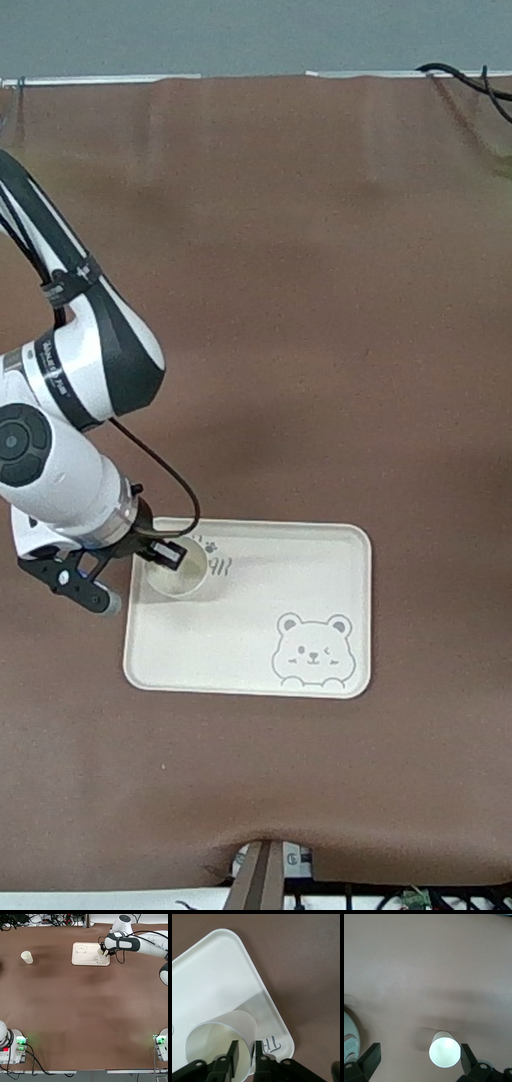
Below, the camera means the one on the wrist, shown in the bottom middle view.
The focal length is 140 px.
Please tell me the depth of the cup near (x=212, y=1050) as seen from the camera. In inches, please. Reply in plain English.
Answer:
The cup near (x=212, y=1050) is at a depth of 6.8 inches.
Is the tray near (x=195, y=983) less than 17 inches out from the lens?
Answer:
Yep
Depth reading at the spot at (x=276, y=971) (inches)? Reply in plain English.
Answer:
Seen from the camera, the spot at (x=276, y=971) lies at a depth of 7.6 inches.
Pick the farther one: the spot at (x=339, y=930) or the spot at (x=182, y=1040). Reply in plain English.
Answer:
Ranking the spot at (x=339, y=930) and the spot at (x=182, y=1040) by depth, the farther comes out as the spot at (x=182, y=1040).
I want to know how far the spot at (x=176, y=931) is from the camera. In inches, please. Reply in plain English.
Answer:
The picture puts the spot at (x=176, y=931) at a depth of 8.3 inches.
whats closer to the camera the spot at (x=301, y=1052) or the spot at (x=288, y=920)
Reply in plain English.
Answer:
Of the spot at (x=301, y=1052) and the spot at (x=288, y=920), the one in front from the camera's view is the spot at (x=288, y=920).
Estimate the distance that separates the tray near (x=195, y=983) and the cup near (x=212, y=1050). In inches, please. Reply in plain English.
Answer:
The cup near (x=212, y=1050) lies at a distance from the tray near (x=195, y=983) of about 4.2 inches.
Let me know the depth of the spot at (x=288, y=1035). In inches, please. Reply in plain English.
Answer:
In this image, the depth of the spot at (x=288, y=1035) is roughly 7.8 inches.
